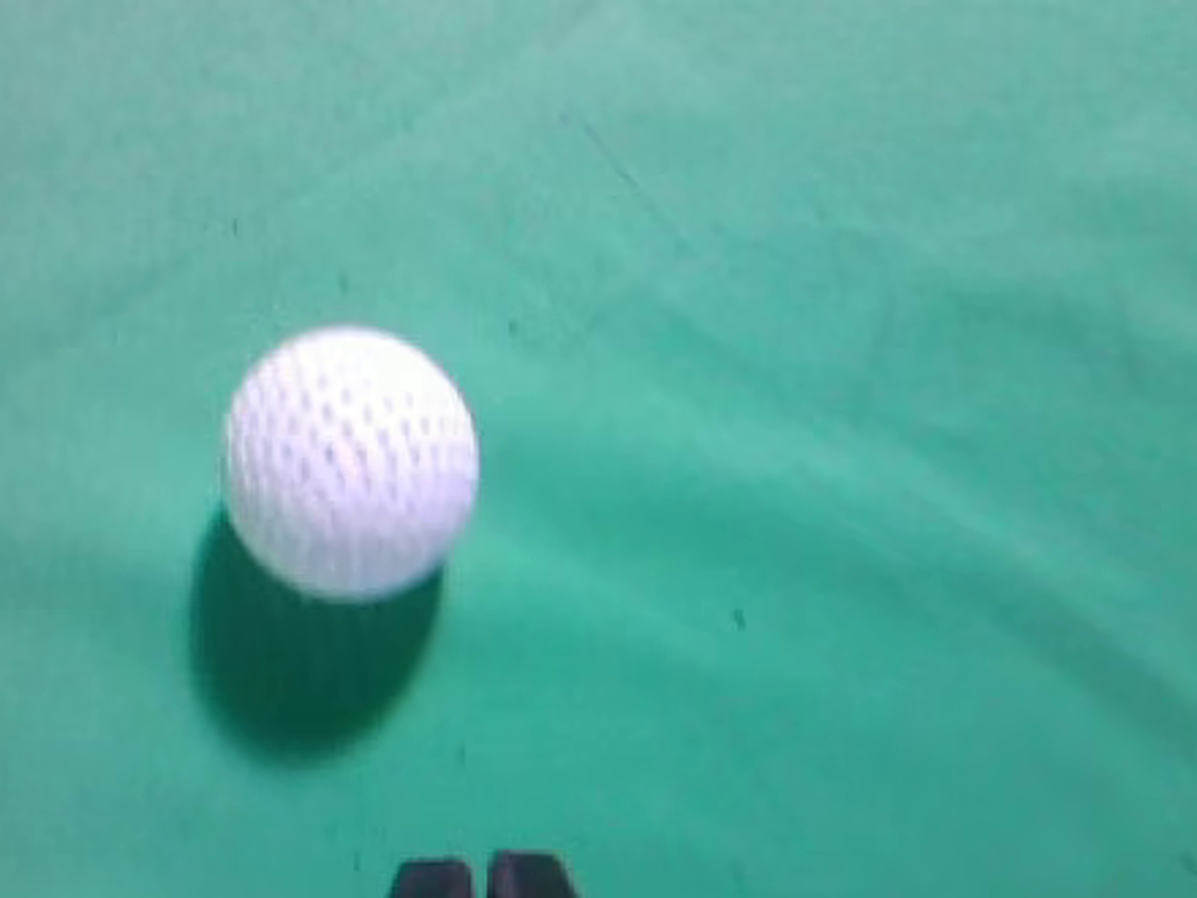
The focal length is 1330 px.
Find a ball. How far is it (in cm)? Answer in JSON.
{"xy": [346, 434], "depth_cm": 19.0}
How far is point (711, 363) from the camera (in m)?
0.238
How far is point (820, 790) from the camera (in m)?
0.230
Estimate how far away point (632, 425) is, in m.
0.235
